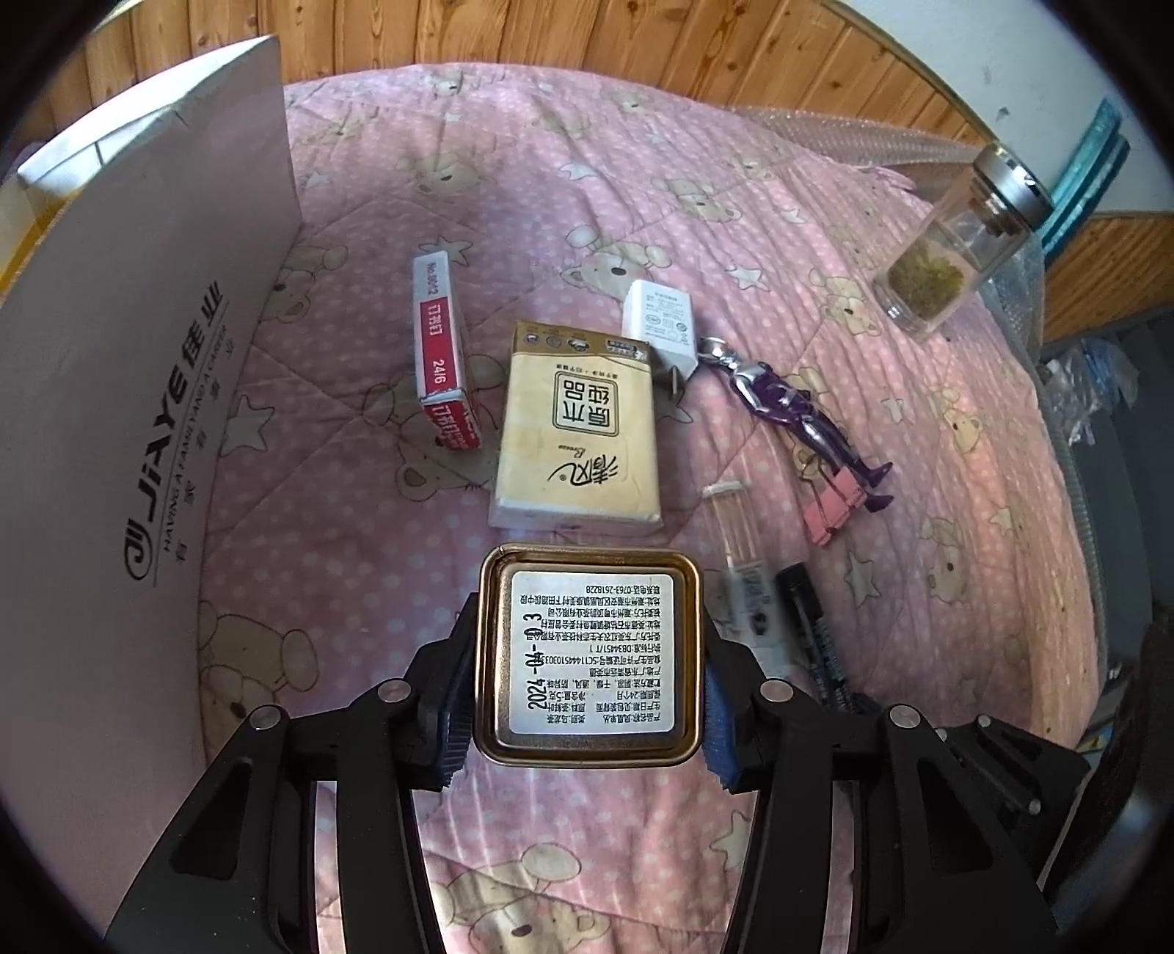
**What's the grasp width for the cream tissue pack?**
Approx. 0.052 m

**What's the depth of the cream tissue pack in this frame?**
Approx. 0.147 m

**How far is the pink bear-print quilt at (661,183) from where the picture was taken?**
Approx. 0.268 m

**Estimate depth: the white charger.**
Approx. 0.182 m

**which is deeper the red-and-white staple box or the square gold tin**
The red-and-white staple box

